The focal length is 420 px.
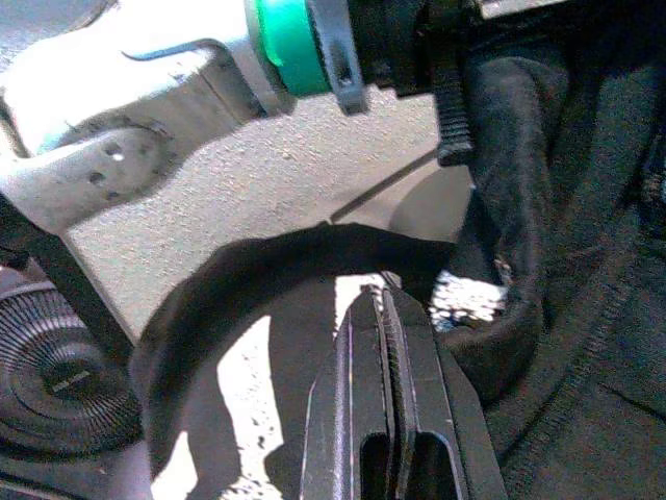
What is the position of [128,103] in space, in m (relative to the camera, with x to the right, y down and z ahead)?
(-0.070, -0.048, 0.143)

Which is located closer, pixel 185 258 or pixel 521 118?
pixel 521 118

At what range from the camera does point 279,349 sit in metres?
0.208

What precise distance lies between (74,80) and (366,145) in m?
0.349

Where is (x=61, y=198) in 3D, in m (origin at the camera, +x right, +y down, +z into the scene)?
(-0.106, -0.018, 0.163)

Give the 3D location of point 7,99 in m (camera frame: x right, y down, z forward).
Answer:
(-0.116, -0.052, 0.149)

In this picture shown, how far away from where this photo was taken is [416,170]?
31.1 cm

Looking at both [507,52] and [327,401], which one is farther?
[507,52]

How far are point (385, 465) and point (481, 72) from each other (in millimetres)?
113

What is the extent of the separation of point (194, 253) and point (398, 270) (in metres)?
0.259

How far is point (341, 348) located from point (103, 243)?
0.369 meters

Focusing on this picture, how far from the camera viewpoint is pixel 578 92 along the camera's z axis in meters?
0.129

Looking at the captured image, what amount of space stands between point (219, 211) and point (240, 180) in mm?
38

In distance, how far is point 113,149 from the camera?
15.3 cm

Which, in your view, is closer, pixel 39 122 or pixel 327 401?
pixel 327 401

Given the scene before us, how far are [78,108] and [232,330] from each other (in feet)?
0.428

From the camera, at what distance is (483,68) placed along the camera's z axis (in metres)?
0.128

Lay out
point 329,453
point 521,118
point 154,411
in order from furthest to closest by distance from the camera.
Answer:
point 154,411 → point 521,118 → point 329,453

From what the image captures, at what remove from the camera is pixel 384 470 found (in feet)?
0.224

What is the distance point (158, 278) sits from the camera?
1.392 feet

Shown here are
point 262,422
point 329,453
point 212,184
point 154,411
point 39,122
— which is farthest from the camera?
point 212,184

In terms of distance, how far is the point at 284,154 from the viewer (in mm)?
426

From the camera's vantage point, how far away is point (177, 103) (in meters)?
0.147
